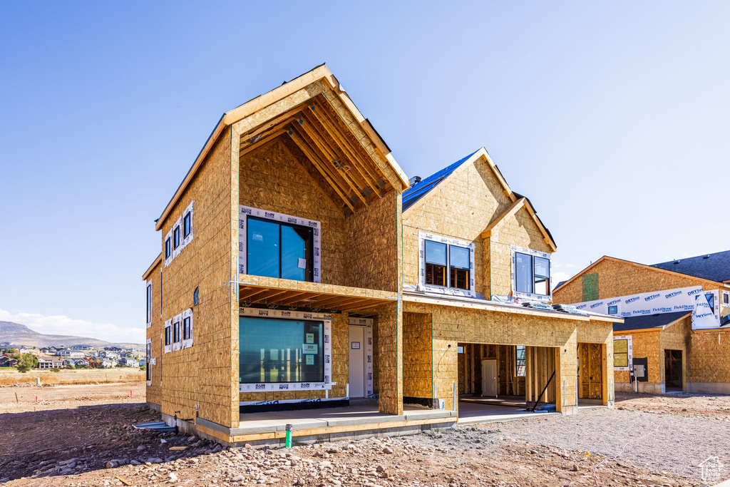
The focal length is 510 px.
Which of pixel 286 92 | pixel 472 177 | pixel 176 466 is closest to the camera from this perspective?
pixel 176 466

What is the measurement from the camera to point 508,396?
22.5 metres

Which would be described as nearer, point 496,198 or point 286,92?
point 286,92

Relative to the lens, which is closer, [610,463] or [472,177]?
[610,463]

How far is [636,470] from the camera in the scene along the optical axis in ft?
31.8

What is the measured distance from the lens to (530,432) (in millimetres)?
13492

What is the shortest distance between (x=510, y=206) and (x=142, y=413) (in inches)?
657

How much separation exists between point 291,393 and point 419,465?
18.5 feet

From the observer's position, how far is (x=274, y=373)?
46.3 ft

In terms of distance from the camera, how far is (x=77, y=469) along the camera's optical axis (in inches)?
364

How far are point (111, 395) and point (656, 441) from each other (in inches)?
1178

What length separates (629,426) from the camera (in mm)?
15219

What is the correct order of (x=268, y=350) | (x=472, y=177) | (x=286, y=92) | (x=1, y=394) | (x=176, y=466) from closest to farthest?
(x=176, y=466), (x=286, y=92), (x=268, y=350), (x=472, y=177), (x=1, y=394)

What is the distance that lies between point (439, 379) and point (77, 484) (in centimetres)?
898

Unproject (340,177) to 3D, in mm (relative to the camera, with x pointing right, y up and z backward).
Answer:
(-715, 1926, -14742)

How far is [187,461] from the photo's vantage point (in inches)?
365

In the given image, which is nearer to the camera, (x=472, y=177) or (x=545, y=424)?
(x=545, y=424)

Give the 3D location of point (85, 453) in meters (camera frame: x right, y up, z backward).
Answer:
(-6.18, -4.64, -11.20)

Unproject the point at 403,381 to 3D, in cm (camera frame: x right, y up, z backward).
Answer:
(116, -411, -1515)

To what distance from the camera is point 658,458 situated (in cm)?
1080

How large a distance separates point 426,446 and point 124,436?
27.4ft

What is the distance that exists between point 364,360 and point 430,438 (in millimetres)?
5373

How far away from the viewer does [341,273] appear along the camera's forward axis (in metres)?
15.8
